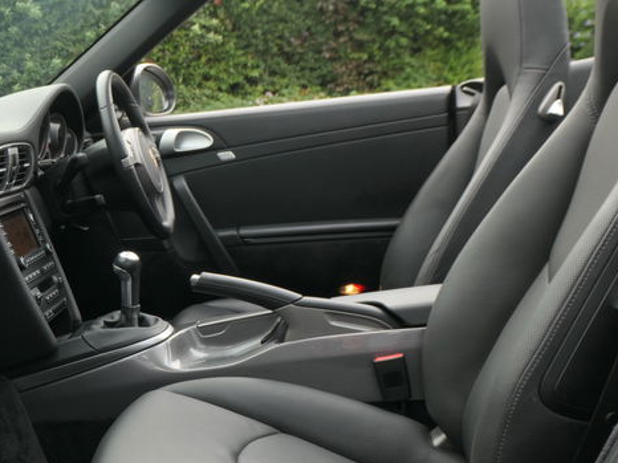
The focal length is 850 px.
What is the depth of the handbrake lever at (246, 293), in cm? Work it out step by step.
Edge pixels: (190, 277), (298, 301)
Actual size ~ 19.3 cm
Apparent size = sqrt((298 - 190)**2 + (301 - 277)**2) = 111 px
Depth = focal length * actual size / apparent size = 850 * 19.3 / 111 = 147.8 cm
